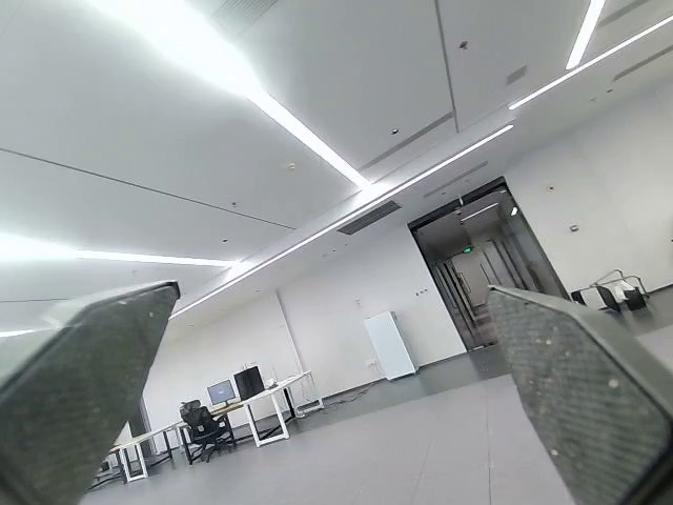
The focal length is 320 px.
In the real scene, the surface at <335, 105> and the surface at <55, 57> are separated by 5.2 feet, point to point.
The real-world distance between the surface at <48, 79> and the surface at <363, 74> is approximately 5.7 feet.
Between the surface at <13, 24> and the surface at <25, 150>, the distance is 2.4 feet.
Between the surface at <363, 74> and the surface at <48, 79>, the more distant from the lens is the surface at <363, 74>.
